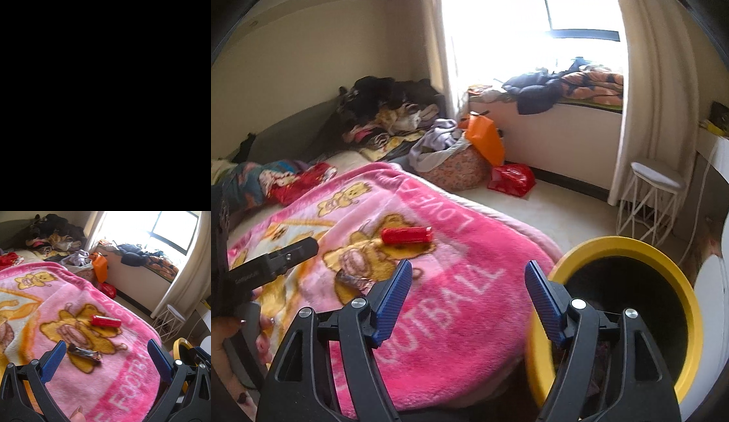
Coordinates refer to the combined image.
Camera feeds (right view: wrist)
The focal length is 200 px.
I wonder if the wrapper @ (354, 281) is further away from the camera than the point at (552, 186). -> Nope.
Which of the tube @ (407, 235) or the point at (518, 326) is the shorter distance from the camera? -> The point at (518, 326).
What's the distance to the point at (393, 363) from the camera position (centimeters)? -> 16.6 cm.
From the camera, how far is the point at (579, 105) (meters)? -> 1.031 m.
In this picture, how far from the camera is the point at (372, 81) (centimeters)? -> 138.8 cm.
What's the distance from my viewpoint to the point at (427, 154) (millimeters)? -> 1453 mm.
